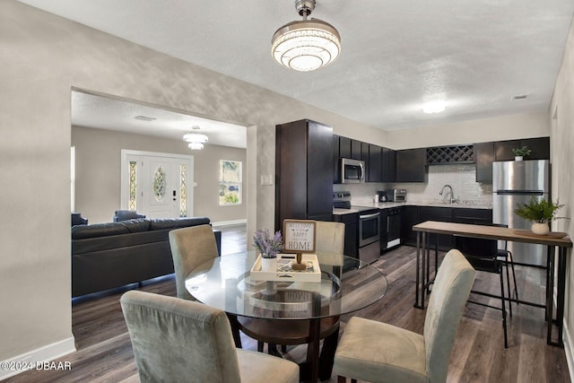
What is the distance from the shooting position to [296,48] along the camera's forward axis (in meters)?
1.80

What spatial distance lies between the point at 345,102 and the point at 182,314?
4031 millimetres

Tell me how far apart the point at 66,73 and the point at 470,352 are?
3.79 metres

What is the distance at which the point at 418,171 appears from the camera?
5.93 meters

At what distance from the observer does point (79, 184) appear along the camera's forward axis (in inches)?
236

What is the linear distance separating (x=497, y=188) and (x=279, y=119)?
12.2 ft

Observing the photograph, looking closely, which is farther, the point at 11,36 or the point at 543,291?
the point at 543,291

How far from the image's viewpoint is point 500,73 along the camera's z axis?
10.3 feet

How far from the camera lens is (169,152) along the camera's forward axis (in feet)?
24.8

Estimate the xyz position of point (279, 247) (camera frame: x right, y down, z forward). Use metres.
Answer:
(-0.05, 0.36, 1.82)

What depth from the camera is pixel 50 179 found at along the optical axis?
2092 mm

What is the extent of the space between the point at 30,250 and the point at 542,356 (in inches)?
152

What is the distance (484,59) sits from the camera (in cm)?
279

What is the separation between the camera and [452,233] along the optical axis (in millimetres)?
2715

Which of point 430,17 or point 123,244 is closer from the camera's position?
point 430,17

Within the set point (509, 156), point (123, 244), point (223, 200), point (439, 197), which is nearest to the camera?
point (123, 244)

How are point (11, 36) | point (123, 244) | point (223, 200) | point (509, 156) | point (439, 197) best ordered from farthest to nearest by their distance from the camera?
1. point (223, 200)
2. point (439, 197)
3. point (509, 156)
4. point (123, 244)
5. point (11, 36)

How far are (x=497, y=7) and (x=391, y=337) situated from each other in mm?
2332

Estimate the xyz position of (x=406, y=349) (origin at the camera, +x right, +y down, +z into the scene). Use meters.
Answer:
(0.61, 0.80, 1.42)

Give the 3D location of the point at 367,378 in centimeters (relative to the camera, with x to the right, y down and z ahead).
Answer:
(39, 90, 135)

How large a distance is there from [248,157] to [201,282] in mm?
2180

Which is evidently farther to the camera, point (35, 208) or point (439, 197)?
point (439, 197)

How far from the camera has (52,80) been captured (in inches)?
82.3
